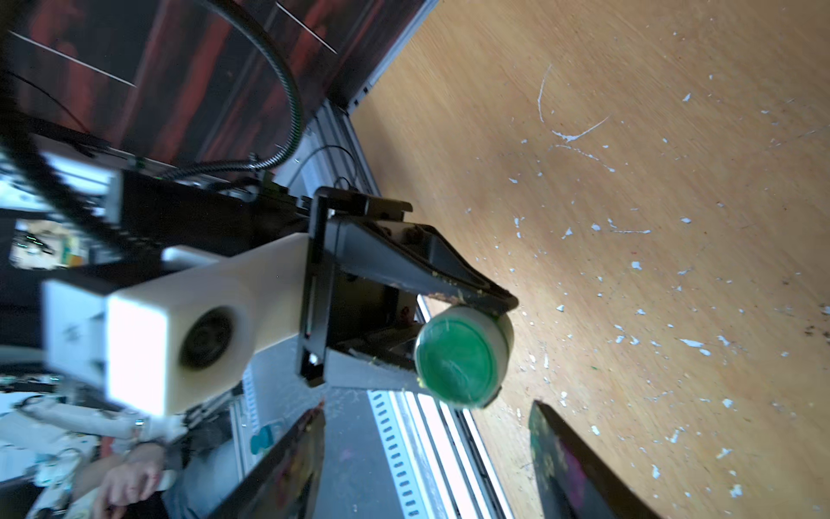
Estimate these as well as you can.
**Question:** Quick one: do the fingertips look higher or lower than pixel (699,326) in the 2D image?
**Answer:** lower

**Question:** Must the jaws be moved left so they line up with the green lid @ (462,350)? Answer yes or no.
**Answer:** no

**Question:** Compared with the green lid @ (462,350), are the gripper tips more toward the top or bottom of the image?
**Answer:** bottom

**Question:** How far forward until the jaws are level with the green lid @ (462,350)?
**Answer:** about 0.017 m

